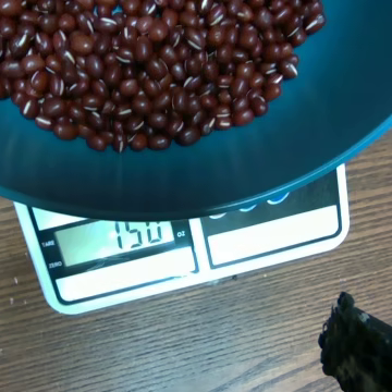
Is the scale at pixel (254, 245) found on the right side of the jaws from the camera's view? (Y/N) Y
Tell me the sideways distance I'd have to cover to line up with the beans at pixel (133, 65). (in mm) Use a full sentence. The side offset from the fingertips to the beans at pixel (133, 65) works out to 11 millimetres left.
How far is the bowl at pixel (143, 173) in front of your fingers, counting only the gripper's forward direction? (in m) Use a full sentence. In the gripper's forward direction, the gap from the tips to the bowl at pixel (143, 173) measures 0.033 metres.
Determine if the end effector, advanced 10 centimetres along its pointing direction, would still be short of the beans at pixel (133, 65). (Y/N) N
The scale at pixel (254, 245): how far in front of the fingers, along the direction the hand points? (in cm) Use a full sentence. The forward offset of the scale at pixel (254, 245) from the gripper's fingertips along the tool axis is 7.3 centimetres.
